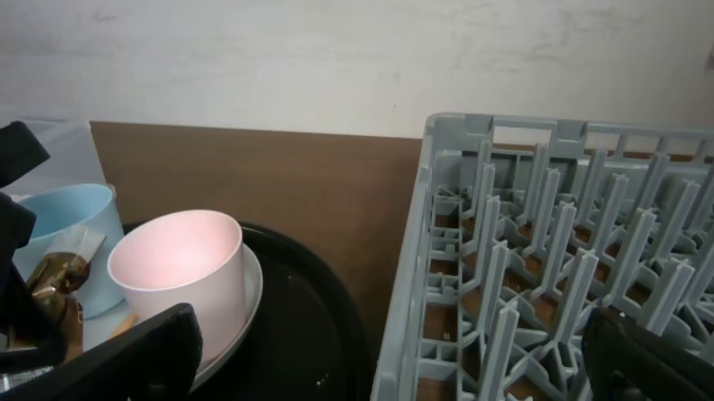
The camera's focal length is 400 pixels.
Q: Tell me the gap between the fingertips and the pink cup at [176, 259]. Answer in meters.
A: 0.233 m
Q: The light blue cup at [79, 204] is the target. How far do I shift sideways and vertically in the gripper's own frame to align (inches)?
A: left: 9.4 in; down: 2.8 in
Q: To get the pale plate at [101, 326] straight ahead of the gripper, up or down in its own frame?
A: down
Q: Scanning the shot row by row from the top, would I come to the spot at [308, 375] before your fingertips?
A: no
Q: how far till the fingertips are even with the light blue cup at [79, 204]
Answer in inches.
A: 7.7 in
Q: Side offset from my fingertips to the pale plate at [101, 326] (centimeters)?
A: left: 21.6 cm
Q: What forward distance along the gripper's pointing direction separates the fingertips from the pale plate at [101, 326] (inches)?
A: 5.9 in
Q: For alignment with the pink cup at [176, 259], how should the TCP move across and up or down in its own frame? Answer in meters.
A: left: 0.147 m; down: 0.093 m
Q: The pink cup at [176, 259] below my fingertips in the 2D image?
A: no
